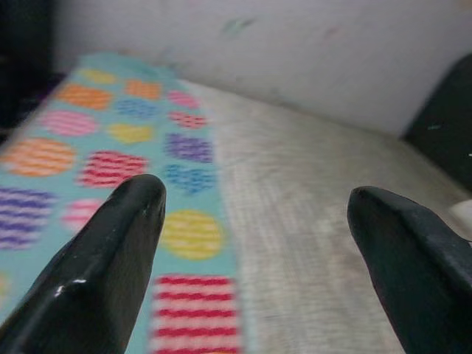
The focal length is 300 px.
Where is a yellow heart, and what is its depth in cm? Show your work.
Position in the image: (125, 133)
Endpoints: (110, 133), (153, 133)
Size in the image = 153 - 110 = 43 px
True size ≈ 11.2 cm
Distance from the camera = focal length · true size / size in the image = 300 · 11.2 / 43 = 78.1 cm
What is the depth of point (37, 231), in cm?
48.0
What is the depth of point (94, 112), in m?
0.82
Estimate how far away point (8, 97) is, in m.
0.95
